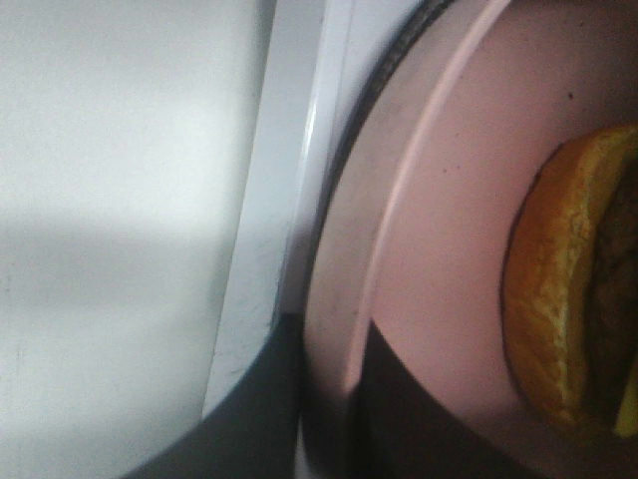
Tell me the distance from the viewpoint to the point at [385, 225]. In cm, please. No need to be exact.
It's about 8 cm away.
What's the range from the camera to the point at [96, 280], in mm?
I'd estimate 140 mm.
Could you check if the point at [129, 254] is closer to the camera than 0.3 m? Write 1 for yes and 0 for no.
1
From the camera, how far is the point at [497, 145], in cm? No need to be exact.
Estimated at 15 cm.
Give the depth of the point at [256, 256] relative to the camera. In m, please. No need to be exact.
It's 0.13 m away.
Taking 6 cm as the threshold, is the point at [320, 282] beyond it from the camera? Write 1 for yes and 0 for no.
1
